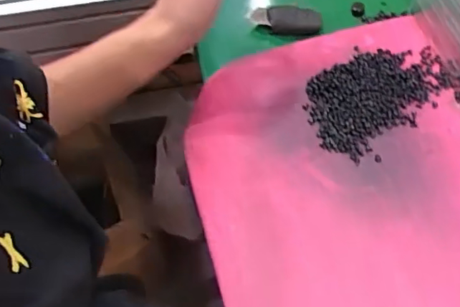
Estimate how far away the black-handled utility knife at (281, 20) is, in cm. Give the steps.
Edge pixels: (249, 18), (322, 22)
Physical span parallel to the image plane ≈ 7.4 cm
Span in pixels = √((322 - 249)² + (22 - 18)²) = 73 px
Focal length ≈ 530 px
Depth = focal length × physical span / span in pixels = 530 × 7.4 / 73 = 53.7 cm
